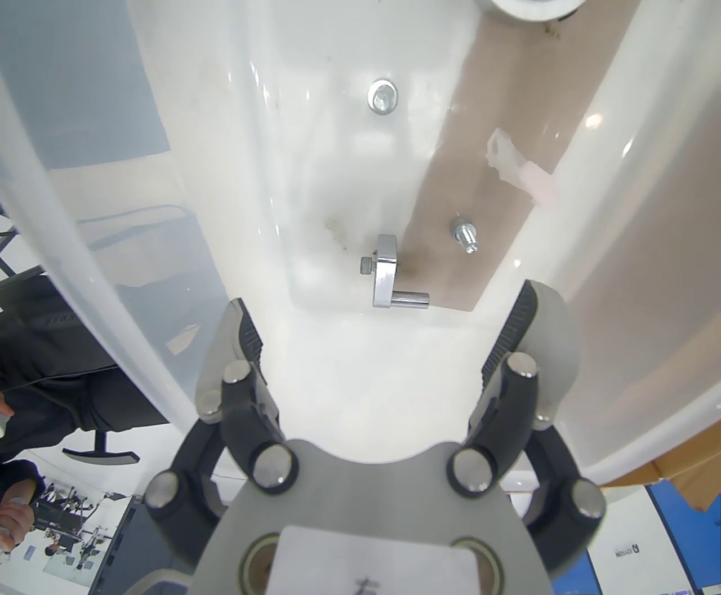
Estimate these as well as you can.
(1) I'd like to know the distance between the washer at pixel column 382, row 96 and the brown card at pixel column 485, row 112. Tell me briefly.
Solution: Best guess: 46 mm.
(2) the depth at the brown card at pixel column 485, row 112? Tell me briefly.
Solution: The camera is 116 mm from the brown card at pixel column 485, row 112.
(3) What is the distance between the bolt at pixel column 464, row 234 and the bracket at pixel column 387, row 270, measured point to point? Tell me briefly.
Solution: About 44 mm.
(4) If you stretched a string from pixel column 520, row 214 straight to pixel column 350, row 132, how long would it be? Tell me briefly.
Solution: I get 99 mm.
(5) Along the viewing direction, how far away is the bolt at pixel column 464, row 234? Tell me briefly.
Solution: Its depth is about 143 mm.
(6) Please give distance of pixel column 526, row 343 from pixel column 660, row 493. Tell me briefly.
Solution: Around 3980 mm.
(7) Less than 300 mm between the lens and pixel column 631, row 263? Reply YES or NO.
Solution: YES
(8) Give me the range from the camera to the washer at pixel column 382, row 96. Tell me briefly.
Solution: Close to 112 mm.
